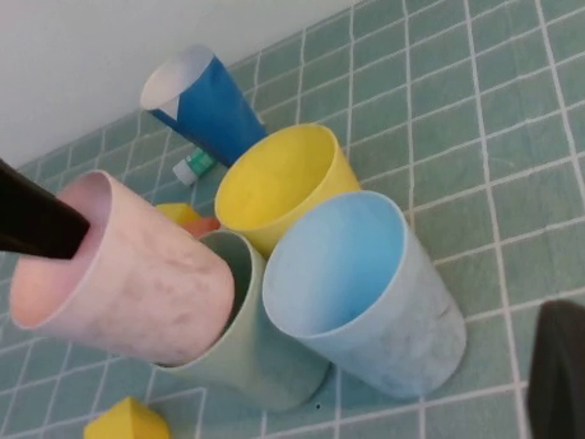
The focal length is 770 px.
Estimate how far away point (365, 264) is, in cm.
39.6
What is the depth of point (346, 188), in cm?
40.8
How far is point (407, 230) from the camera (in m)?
0.344
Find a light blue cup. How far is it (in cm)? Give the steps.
Location: (354, 289)
Endpoints: (305, 215), (415, 396)
Span in pixels = sqrt((415 - 305)^2 + (396 - 215)^2) = 212 px
True span: about 10.3 cm
Distance = focal length * true span / span in pixels = 770 * 10.3 / 212 = 37.4 cm
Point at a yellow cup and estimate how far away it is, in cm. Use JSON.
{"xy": [298, 167], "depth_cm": 46.2}
